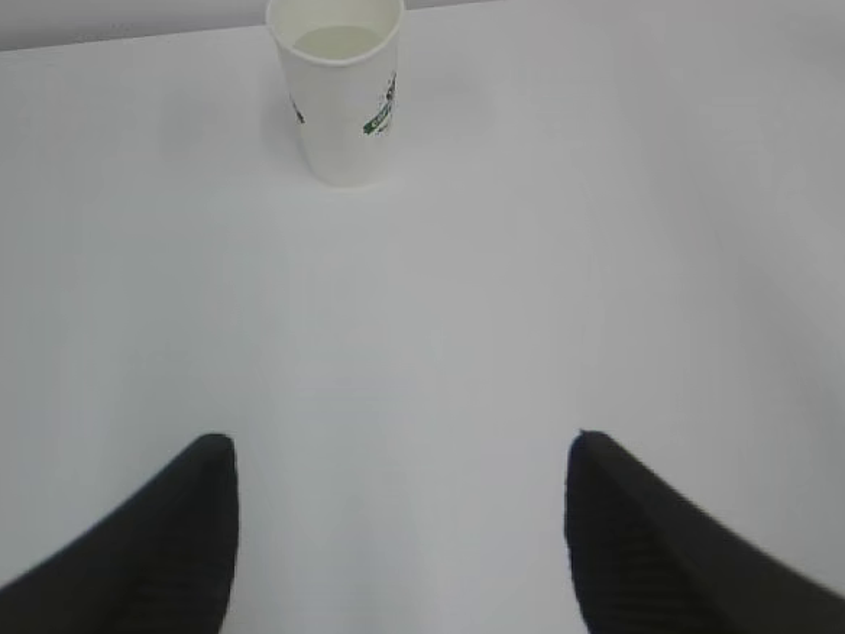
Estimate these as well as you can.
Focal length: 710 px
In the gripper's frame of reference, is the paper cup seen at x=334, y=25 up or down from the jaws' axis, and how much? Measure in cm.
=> Up 7 centimeters
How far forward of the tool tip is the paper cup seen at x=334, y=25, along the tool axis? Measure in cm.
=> 38 centimeters
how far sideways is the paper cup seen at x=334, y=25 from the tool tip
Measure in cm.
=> Left 4 centimeters
